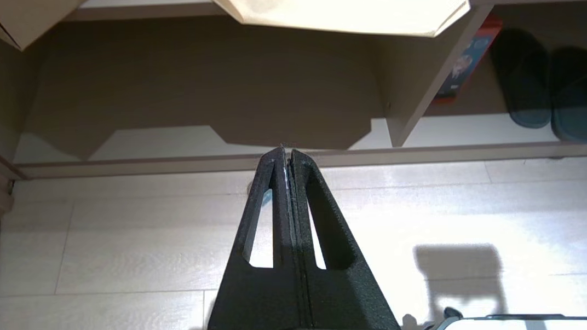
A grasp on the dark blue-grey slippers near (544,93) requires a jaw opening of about 10.5 cm.
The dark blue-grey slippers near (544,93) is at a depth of 75.9 cm.
